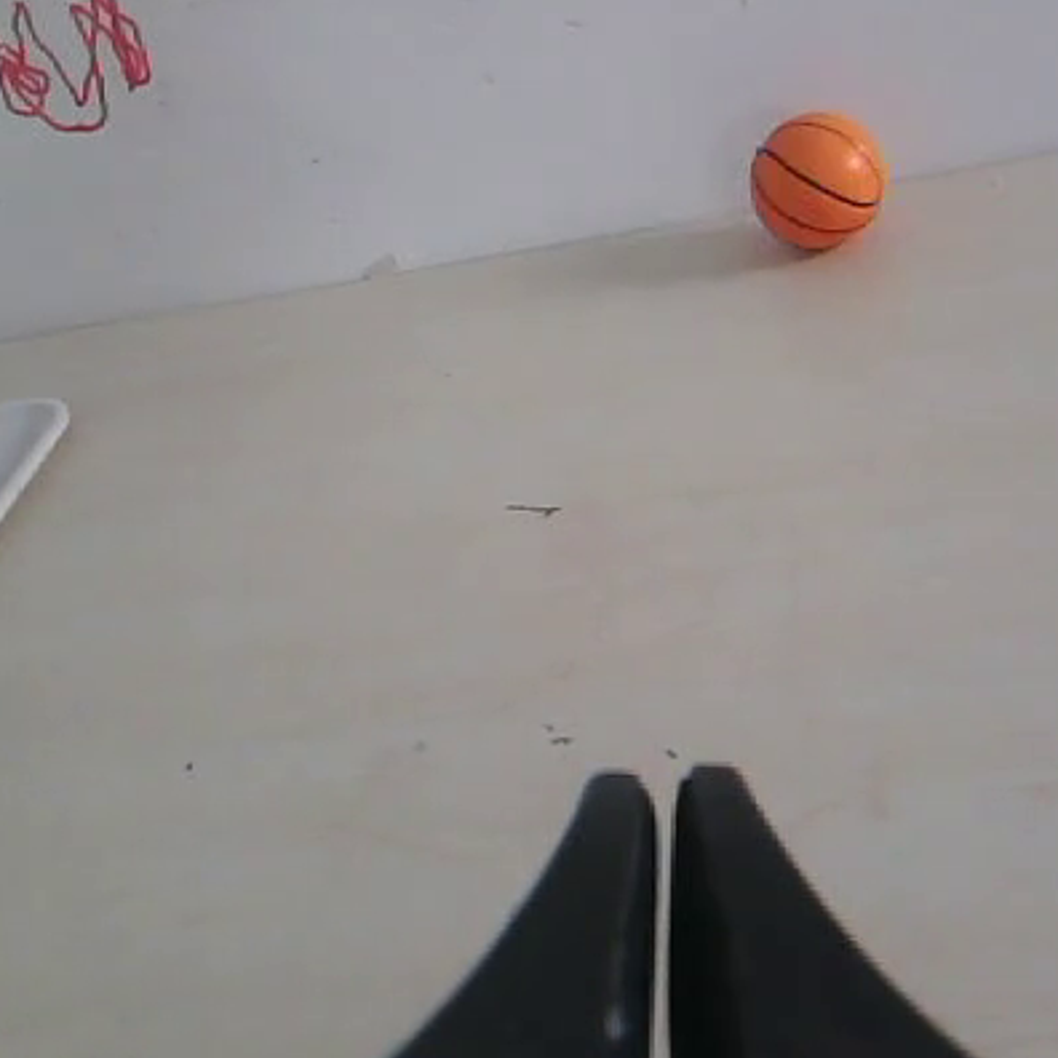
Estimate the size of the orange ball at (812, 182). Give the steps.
Real size ~ 6.0 cm
Endpoints: (756, 211), (878, 150)
Size in the image = sqrt((878 - 756)**2 + (211 - 150)**2) = 136 px
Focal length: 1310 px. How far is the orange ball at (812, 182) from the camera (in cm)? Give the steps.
Depth = focal length * real size / size in the image = 1310 * 6.0 / 136 = 57.8 cm
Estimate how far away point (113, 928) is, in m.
0.350
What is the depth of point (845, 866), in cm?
31.6
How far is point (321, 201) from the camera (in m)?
0.687
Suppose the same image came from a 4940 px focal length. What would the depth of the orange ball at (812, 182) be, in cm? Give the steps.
Depth = focal length * real size / size in the image = 4940 * 6.0 / 136 = 217.9 cm
